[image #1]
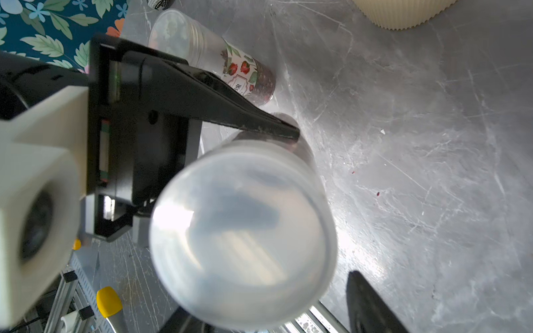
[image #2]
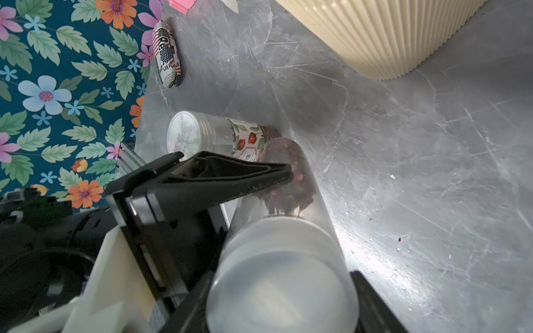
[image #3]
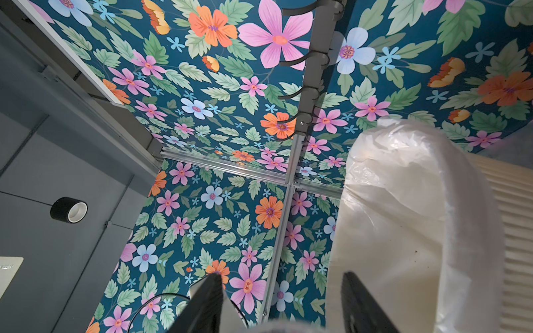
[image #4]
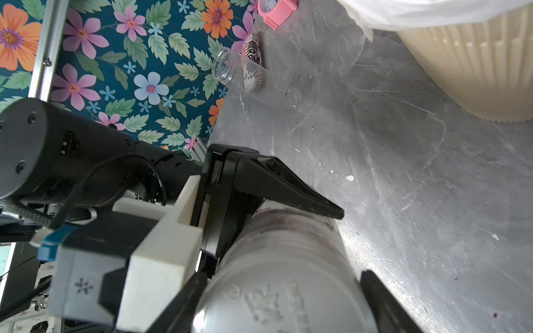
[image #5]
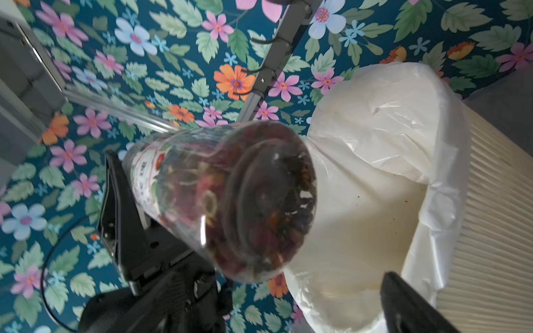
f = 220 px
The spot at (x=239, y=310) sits 768 millimetres from the camera.
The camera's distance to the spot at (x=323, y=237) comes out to 356 millimetres.
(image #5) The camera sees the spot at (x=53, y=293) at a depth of 633 millimetres.
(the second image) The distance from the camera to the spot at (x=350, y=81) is 307 millimetres.
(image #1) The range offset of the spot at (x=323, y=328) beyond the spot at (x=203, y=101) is 203 millimetres.
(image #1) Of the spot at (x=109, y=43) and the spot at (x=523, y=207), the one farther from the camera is the spot at (x=523, y=207).
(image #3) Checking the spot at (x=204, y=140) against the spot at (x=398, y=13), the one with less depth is the spot at (x=398, y=13).
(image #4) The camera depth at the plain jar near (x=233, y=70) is 360 millimetres.
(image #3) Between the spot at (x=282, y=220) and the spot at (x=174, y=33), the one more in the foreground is the spot at (x=174, y=33).
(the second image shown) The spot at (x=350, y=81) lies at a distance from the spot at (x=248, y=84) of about 189 millimetres.
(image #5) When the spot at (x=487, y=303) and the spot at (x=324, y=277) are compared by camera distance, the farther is the spot at (x=324, y=277).
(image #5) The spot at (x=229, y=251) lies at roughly 80 millimetres from the camera.
